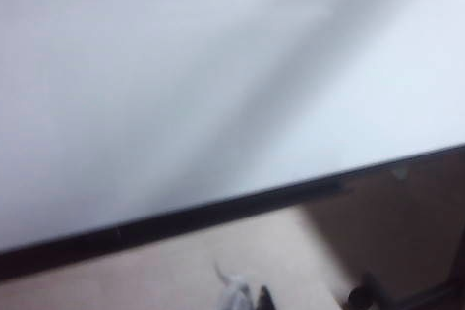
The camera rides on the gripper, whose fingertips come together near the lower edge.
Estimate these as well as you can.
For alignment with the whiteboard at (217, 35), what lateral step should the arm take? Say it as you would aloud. left seven centimetres
